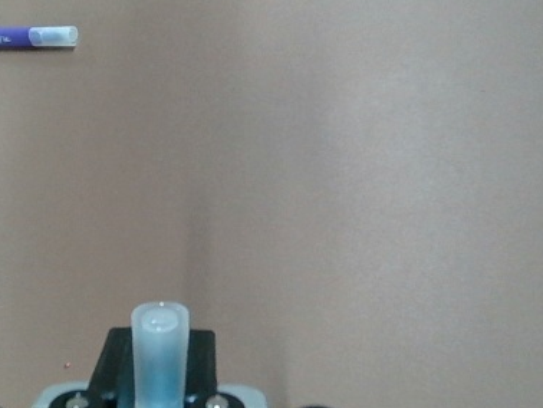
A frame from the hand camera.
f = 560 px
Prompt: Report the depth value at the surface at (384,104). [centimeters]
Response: Roughly 35.0 cm from the viewpoint.

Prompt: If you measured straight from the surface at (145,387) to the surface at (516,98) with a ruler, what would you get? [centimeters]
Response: Somewhere around 28.3 cm.

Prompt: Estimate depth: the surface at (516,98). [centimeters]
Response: Estimated at 33.9 cm.

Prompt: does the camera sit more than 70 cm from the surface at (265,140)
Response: no

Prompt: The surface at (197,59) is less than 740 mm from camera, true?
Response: yes

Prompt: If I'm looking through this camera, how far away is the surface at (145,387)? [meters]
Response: The camera is 0.146 m from the surface at (145,387).

